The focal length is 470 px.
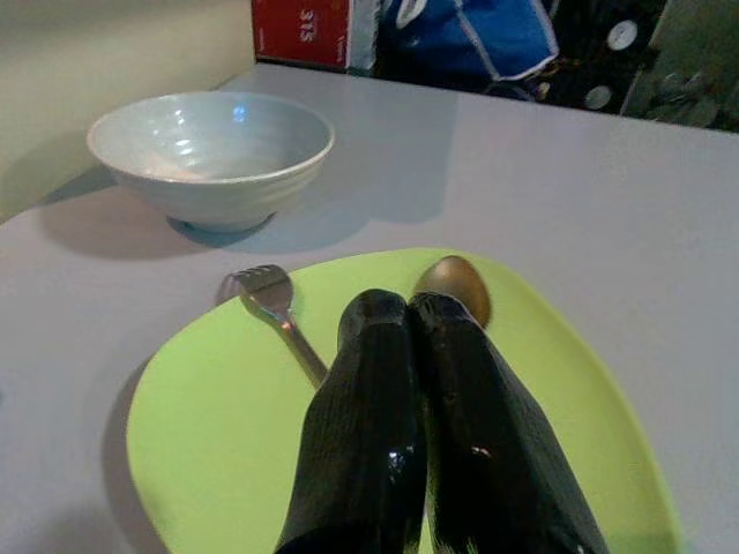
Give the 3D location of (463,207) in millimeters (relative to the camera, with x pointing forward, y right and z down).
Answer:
(376, 76, -53)

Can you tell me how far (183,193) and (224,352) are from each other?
96 mm

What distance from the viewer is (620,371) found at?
0.244 m

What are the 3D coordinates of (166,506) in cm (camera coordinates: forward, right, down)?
(16.8, -7.3, 8.4)

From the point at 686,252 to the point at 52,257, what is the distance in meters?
0.438

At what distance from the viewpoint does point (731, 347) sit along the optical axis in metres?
0.266

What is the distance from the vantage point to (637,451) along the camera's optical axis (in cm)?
19.3

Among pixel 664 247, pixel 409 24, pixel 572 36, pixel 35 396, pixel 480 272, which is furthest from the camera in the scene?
pixel 572 36

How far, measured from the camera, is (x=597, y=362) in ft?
0.758

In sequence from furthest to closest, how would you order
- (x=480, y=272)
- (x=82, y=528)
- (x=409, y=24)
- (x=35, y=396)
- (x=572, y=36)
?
(x=572, y=36) > (x=409, y=24) > (x=480, y=272) > (x=35, y=396) > (x=82, y=528)

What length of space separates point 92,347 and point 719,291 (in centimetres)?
38.2

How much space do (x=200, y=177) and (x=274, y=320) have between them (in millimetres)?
161

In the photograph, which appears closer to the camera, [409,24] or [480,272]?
[480,272]

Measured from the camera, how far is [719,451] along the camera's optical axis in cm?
21.0

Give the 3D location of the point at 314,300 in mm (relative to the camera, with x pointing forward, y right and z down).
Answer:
(259, -30, 16)

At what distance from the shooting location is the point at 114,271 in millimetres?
283

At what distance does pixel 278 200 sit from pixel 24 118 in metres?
0.233

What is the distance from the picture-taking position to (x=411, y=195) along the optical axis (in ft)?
1.265

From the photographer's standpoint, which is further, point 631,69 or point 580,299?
point 631,69

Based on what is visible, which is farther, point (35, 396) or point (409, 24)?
point (409, 24)

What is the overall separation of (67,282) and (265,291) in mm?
122

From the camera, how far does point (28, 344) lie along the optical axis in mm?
233

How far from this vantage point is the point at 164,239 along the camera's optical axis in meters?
0.313
